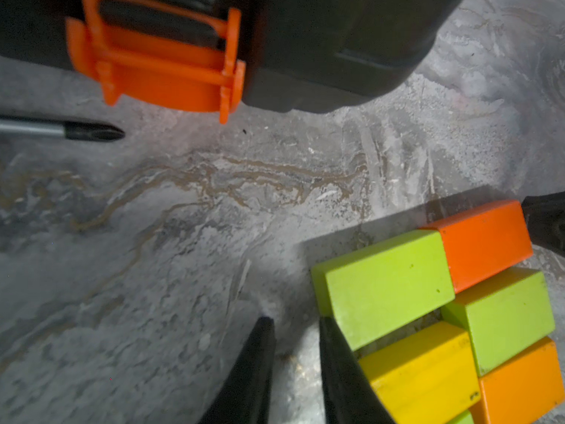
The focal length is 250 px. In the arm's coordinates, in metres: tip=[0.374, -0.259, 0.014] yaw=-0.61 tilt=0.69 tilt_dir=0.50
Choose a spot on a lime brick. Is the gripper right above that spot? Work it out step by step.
Lime brick: at (386, 285)
Where the gripper would land: (294, 328)
Error right in the picture ~ 0.034 m
Error up in the picture ~ 0.016 m
Picture right, in the arm's axes = (cos(yaw), sin(yaw)) = (cos(-0.61), sin(-0.61)) = (0.820, -0.573)
Picture up, in the arm's axes = (-sin(yaw), cos(yaw)) = (0.573, 0.820)
Move = error right * picture right + error up * picture up = 0.034 * (0.820, -0.573) + 0.016 * (0.573, 0.820) = (0.037, -0.006) m
Goal = tip + move = (0.374, -0.259) + (0.037, -0.006) = (0.411, -0.265) m
Length of the move = sqrt(0.037**2 + (-0.006)**2) = 0.037 m
Lined up (within 0.02 m)? 0.037 >= 0.02, so no
